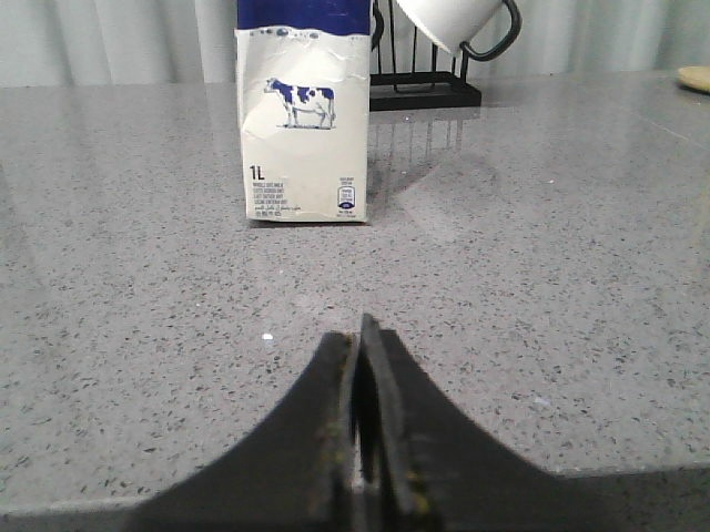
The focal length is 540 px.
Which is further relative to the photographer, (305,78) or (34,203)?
(34,203)

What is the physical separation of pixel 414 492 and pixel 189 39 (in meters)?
0.740

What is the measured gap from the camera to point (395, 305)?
25.7cm

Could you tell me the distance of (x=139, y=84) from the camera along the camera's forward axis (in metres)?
0.713

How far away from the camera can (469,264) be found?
11.42 inches

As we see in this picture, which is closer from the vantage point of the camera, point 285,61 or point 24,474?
point 24,474

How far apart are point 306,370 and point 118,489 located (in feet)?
0.358

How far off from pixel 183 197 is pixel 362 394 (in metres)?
0.299

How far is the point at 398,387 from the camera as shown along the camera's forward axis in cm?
9.0

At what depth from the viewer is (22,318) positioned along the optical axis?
0.823 ft

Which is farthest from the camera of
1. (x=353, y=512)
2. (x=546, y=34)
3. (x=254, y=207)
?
(x=546, y=34)

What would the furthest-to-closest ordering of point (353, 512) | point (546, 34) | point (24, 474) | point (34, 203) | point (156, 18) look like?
point (546, 34) > point (156, 18) > point (34, 203) > point (24, 474) > point (353, 512)

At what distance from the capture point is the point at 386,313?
251mm

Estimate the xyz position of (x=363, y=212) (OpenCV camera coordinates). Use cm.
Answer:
(0.4, -1.8, 33.0)

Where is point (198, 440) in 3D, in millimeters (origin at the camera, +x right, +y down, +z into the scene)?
(-54, 68, 186)

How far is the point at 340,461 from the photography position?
7.0cm

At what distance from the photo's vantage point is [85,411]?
198mm

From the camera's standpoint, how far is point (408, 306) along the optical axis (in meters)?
0.256

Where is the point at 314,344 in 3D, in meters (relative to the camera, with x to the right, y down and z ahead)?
(-0.018, 0.044, 0.232)

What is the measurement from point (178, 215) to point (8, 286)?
0.339 ft

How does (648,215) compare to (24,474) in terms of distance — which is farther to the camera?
(648,215)

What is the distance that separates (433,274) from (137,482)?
0.165 meters

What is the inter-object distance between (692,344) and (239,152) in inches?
14.03
